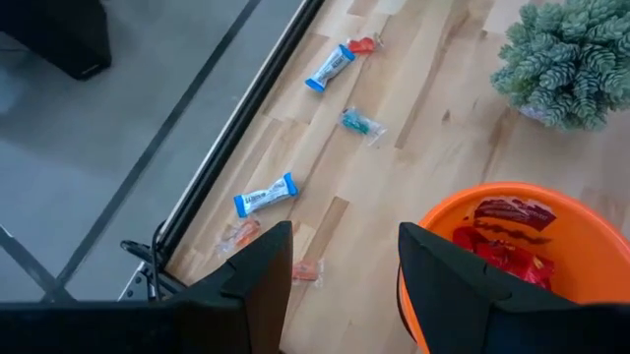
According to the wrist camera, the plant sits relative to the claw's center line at 44 millimeters up.
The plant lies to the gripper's right.
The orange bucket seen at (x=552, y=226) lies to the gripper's right.
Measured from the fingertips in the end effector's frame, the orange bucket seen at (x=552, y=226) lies 191 millimeters right, 75 millimeters down and 145 millimeters forward.
